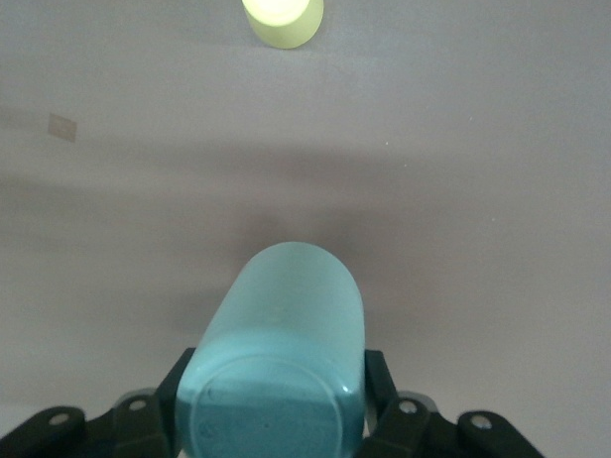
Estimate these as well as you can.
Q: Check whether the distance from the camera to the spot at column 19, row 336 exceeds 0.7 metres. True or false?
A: False.
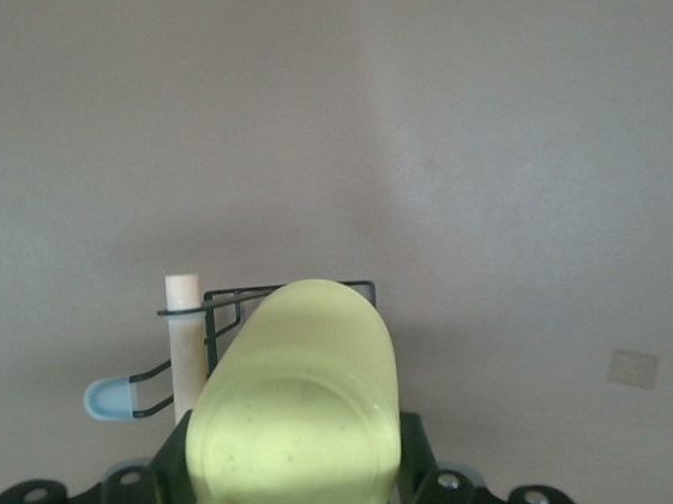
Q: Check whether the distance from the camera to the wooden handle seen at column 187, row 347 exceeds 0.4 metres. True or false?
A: False.
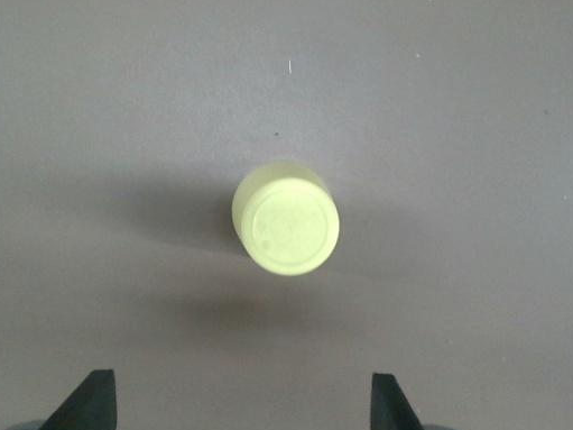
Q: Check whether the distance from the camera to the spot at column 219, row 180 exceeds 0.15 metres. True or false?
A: True.
